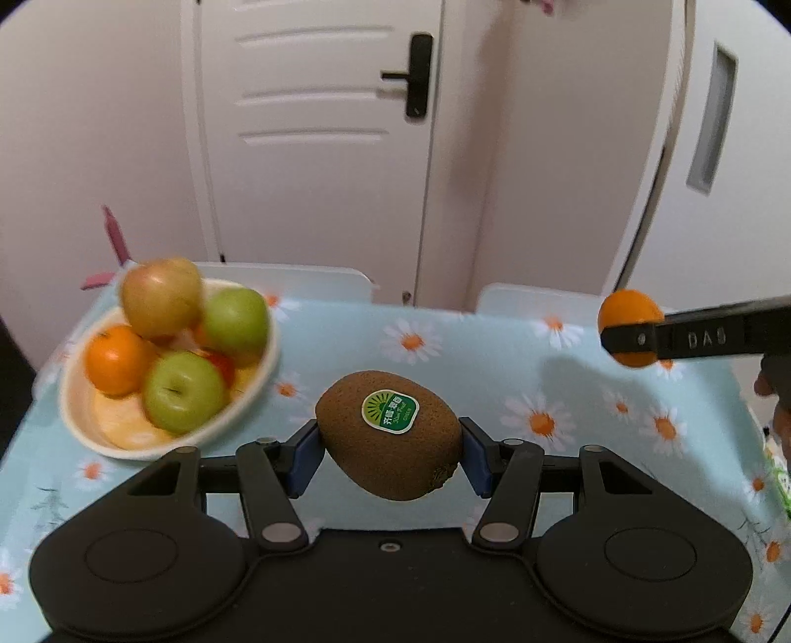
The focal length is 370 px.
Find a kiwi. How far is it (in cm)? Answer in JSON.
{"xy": [405, 465], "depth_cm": 12.0}
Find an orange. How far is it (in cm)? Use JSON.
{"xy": [119, 358], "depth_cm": 22.7}
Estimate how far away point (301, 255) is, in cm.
131.0
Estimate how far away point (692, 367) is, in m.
0.31
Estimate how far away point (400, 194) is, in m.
1.13
